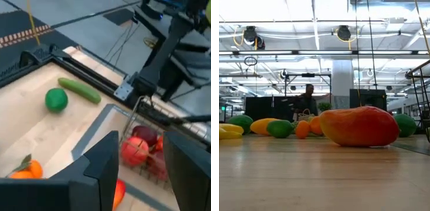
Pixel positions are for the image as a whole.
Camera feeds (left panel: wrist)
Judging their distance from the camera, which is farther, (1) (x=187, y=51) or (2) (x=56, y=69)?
(1) (x=187, y=51)

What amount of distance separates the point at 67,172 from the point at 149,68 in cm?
65.1

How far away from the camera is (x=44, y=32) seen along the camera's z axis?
258.6cm

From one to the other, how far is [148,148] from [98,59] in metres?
2.230

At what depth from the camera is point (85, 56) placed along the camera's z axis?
0.891 m

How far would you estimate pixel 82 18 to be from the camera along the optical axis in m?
3.380

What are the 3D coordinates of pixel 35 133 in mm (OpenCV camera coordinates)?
(-186, 75, 525)

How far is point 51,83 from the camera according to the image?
2.245ft

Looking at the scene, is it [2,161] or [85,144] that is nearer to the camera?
[2,161]

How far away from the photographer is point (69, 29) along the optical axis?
2.906 meters

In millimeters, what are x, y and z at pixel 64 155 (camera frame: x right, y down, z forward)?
(-107, 131, 507)

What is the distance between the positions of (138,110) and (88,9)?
361.9 cm

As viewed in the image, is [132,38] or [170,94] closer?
[170,94]

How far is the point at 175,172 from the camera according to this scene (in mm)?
83

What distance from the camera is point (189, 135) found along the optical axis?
731mm

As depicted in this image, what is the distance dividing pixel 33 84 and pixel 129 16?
4.426 m

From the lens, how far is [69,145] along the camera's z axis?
0.535 m
